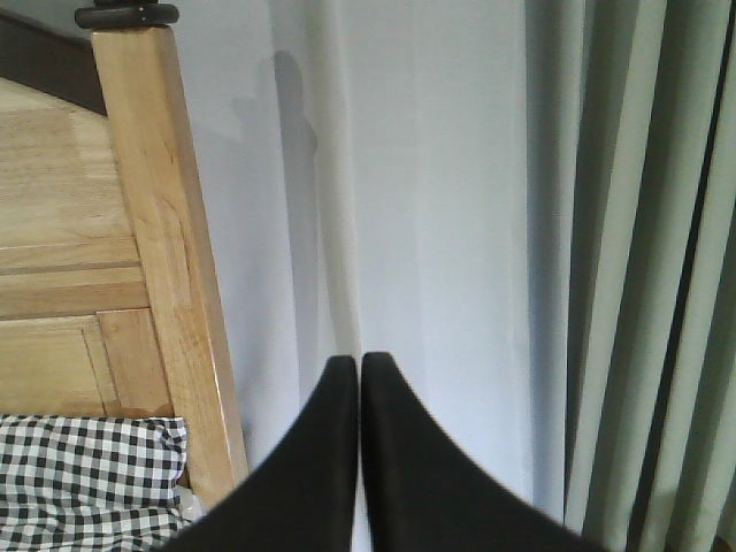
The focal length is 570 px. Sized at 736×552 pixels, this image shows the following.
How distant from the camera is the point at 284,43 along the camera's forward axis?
2.269 feet

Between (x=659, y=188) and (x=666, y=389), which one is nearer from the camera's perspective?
(x=659, y=188)

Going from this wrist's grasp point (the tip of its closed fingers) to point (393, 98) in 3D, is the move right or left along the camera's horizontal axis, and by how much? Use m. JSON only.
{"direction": "right", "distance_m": 0.044}

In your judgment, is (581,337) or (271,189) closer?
(271,189)

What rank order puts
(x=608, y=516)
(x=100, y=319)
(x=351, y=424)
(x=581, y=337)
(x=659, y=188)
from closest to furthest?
(x=351, y=424) → (x=100, y=319) → (x=659, y=188) → (x=581, y=337) → (x=608, y=516)

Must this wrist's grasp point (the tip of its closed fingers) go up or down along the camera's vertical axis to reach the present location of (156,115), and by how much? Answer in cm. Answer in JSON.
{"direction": "up", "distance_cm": 16.4}

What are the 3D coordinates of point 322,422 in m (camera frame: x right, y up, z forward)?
(-0.005, -0.027, 0.089)

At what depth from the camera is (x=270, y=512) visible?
0.217 feet

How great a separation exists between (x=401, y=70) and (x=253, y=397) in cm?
47.9

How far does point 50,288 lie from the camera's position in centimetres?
65.1

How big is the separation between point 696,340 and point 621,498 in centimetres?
33.1

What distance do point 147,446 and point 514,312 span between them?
1.597 ft

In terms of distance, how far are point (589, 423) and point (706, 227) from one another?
0.36 m

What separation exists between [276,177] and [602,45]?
18.16 inches

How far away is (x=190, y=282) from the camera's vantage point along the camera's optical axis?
2.100ft

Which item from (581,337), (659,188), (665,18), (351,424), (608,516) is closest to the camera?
(351,424)

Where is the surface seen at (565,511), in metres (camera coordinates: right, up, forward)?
(0.361, -0.453, 1.007)

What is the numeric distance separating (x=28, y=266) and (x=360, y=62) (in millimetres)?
438

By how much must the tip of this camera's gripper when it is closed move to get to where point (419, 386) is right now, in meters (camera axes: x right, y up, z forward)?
(0.086, -0.158, 0.673)

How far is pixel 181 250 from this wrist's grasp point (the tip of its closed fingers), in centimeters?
54.2

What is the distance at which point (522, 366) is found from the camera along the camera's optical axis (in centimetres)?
77.5

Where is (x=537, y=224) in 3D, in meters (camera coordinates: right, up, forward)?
(0.257, 0.037, 0.818)

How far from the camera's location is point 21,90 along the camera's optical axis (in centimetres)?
57.6

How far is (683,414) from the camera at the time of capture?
917mm

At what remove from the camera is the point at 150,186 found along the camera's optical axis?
596 mm

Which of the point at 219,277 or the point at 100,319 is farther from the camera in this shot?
the point at 219,277

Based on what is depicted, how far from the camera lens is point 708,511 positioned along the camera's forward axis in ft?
3.35
